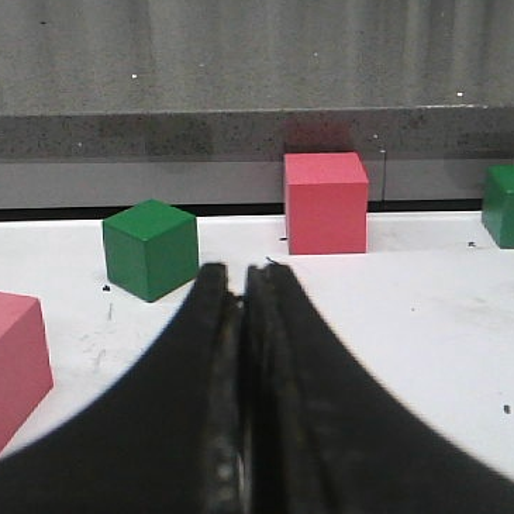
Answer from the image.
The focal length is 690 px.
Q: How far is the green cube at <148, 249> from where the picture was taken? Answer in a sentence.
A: The green cube at <148, 249> sits 46 cm from the camera.
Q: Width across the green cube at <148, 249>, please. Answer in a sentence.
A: To grasp the green cube at <148, 249>, the gripper must open about 6 cm.
